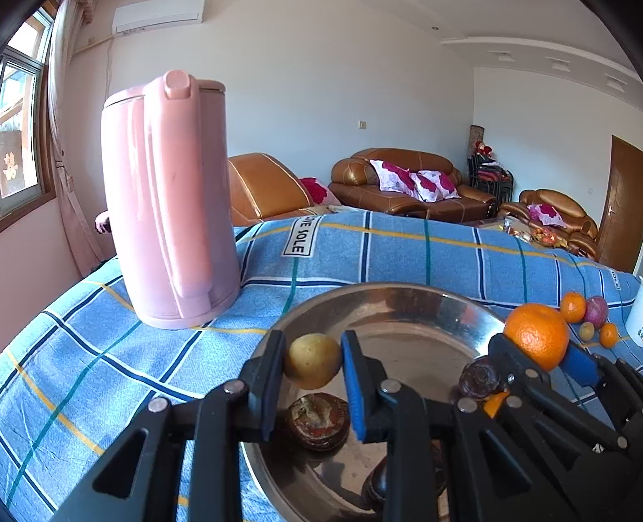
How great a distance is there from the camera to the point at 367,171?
232.5cm

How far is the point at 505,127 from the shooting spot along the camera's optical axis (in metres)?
2.937

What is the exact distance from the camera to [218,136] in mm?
195

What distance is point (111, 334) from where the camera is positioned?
188 millimetres

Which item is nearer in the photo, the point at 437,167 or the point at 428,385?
the point at 428,385

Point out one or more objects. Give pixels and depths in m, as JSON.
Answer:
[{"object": "small yellow-brown fruit", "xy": [312, 361], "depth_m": 0.100}]

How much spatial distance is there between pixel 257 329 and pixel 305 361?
134mm

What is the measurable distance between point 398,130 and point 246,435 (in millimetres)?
3315

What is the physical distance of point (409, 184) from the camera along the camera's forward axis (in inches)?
88.89

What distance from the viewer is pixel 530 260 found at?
0.274 meters

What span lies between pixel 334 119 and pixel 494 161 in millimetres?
2662

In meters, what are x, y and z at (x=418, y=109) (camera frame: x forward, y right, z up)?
(2.791, 1.297, 2.022)

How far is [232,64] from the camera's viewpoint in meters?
1.646

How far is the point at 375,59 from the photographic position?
2224 mm

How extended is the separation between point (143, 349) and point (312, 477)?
0.588 feet

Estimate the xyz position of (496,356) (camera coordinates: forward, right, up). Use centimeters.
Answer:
(11.1, 9.9, -5.2)

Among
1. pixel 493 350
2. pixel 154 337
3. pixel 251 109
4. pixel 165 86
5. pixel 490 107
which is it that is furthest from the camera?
pixel 490 107

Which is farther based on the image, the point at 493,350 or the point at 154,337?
the point at 154,337
